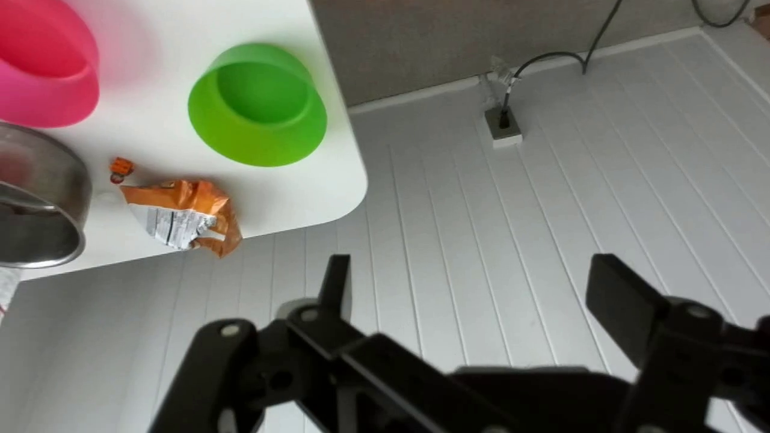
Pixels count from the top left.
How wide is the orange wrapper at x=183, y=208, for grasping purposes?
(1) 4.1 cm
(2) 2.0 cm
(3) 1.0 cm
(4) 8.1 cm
(4)
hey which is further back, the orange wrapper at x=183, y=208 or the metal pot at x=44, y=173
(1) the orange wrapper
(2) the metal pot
(1)
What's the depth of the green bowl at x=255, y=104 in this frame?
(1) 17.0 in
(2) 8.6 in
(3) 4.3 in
(1)
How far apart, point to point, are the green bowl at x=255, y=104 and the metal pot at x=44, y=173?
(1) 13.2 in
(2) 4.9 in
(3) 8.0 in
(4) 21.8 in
(3)
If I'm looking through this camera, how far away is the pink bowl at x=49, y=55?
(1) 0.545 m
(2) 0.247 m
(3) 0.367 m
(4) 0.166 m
(3)
